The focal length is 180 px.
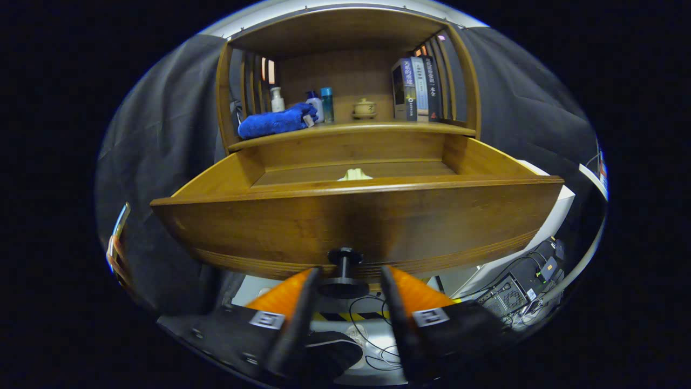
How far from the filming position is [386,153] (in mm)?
441

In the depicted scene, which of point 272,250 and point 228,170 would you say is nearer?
point 272,250

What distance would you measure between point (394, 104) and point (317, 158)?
0.399 meters

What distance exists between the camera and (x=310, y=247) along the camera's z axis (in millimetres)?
144

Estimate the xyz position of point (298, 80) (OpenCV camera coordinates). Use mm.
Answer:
(-209, -555, 522)

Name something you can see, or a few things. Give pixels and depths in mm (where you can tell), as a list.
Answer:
- small lidded pot (364,108): 520 mm
- blue towel (275,121): 336 mm
- white bottle (277,99): 488 mm
- wooden drawer (356,221)

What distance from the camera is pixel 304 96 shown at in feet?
1.870

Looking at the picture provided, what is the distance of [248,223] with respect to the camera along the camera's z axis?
0.433ft

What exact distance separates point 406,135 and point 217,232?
1.463ft

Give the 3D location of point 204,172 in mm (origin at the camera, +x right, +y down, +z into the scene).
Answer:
(-273, -63, 242)

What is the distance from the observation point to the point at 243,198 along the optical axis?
0.389 feet

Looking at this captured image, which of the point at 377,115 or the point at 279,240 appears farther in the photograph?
the point at 377,115

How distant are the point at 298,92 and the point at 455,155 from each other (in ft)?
2.057

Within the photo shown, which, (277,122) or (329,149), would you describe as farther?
(329,149)

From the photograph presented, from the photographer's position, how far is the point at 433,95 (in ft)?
1.269

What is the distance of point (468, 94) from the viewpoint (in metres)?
0.241

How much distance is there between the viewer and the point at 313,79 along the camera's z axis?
1.708ft

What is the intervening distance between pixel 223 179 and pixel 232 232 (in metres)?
0.242
